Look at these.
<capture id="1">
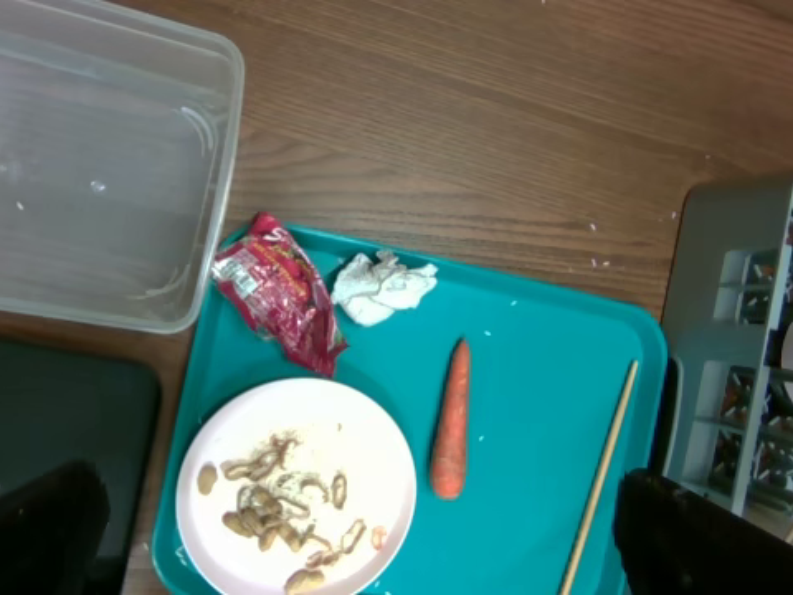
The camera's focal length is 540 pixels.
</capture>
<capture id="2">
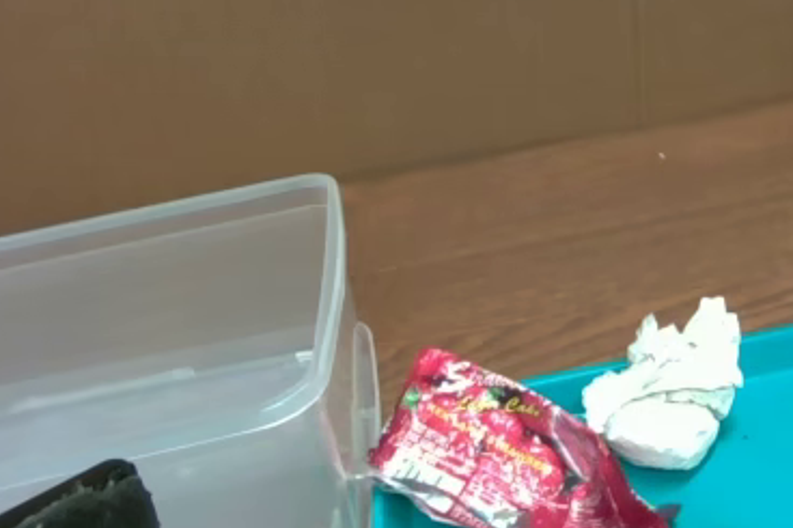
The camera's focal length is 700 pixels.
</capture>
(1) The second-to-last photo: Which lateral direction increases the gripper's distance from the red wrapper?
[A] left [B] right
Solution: B
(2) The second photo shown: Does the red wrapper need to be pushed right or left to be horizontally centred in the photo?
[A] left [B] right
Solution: A
